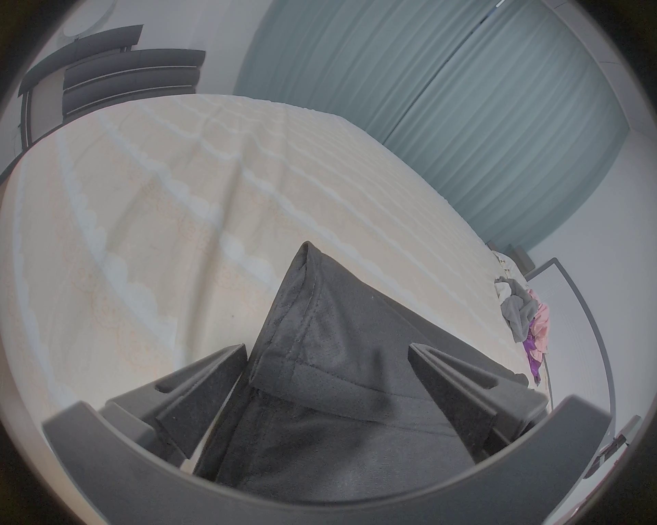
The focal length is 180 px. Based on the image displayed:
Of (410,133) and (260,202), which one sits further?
(410,133)

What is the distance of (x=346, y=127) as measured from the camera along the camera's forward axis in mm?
754

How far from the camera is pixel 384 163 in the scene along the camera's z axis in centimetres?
57.7

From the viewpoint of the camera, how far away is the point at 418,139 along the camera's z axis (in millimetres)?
1086

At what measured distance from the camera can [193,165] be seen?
0.133 metres

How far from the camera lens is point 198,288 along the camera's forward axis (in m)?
0.088

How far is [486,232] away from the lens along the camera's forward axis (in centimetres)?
125.6

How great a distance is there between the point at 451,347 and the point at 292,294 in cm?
18.8

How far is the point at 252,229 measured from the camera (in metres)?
0.131

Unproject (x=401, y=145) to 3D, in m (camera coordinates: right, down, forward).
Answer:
(0.573, -0.911, 1.163)

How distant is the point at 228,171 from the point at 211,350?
6.35 inches

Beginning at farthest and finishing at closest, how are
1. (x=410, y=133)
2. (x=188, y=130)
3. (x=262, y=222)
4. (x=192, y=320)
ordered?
(x=410, y=133) → (x=188, y=130) → (x=262, y=222) → (x=192, y=320)

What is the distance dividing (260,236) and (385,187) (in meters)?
0.343

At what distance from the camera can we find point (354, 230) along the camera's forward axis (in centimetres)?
20.4

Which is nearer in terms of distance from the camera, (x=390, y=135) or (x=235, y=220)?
(x=235, y=220)

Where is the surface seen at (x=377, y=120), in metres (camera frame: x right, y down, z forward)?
(0.377, -1.096, 1.109)

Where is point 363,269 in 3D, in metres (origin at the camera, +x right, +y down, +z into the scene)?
(0.035, 0.007, 0.174)

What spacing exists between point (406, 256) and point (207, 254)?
22.9cm

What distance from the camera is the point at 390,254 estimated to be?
216 millimetres

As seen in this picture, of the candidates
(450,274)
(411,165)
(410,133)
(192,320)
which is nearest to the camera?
(192,320)

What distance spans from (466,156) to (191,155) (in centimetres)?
162.8

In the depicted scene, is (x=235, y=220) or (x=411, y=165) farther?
(x=411, y=165)

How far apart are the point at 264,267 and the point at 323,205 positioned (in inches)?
4.48
